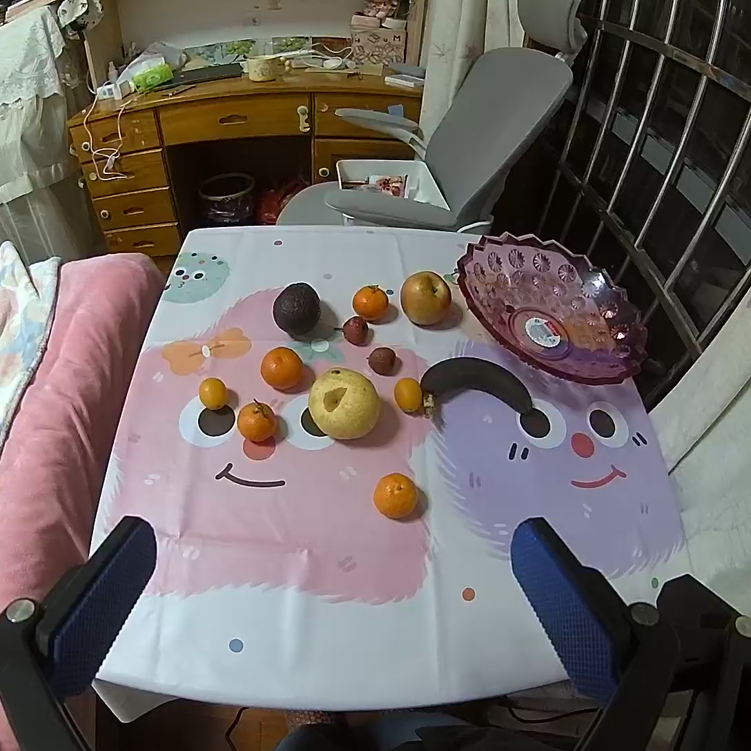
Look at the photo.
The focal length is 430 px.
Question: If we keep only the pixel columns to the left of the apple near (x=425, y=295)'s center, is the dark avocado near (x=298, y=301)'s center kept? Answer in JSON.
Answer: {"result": "yes"}

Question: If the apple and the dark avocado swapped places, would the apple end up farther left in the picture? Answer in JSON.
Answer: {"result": "yes"}

